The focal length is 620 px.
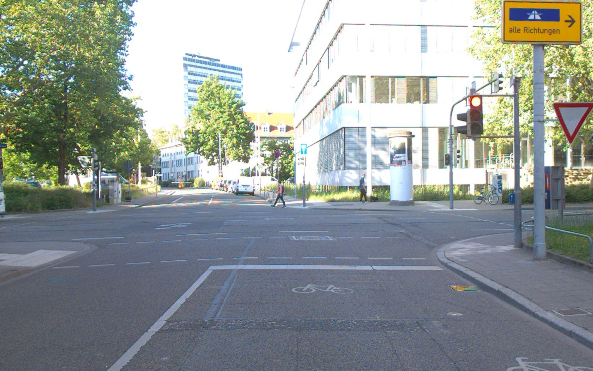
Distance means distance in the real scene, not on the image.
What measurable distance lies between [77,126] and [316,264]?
3539 cm

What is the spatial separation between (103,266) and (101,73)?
920 inches

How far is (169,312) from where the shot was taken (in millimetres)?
7493

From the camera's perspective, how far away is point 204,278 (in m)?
10.1

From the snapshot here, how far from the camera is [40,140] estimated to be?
43.0 m

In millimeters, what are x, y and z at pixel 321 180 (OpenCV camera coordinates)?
(2458, -474, 60849)

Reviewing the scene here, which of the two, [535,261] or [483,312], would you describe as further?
[535,261]

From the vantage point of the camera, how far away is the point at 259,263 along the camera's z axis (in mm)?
11658

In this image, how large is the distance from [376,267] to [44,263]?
7.01 metres

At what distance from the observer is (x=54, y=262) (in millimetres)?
13410

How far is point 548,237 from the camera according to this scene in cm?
1289

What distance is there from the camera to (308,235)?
17211mm

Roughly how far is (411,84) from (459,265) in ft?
142

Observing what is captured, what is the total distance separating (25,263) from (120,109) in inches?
1232

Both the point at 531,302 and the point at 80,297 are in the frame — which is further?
the point at 80,297

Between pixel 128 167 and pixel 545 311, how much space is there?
46453 mm

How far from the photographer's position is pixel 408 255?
43.0 feet

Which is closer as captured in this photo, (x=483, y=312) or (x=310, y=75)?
(x=483, y=312)

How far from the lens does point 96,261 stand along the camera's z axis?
13.3 m

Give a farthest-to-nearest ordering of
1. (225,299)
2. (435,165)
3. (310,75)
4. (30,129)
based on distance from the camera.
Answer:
(310,75), (435,165), (30,129), (225,299)

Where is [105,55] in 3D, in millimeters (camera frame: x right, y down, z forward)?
(-9906, -6410, 32628)

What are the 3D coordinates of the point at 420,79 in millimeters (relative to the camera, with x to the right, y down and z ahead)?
(9697, -7856, 47903)

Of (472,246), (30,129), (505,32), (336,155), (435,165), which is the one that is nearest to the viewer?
(505,32)
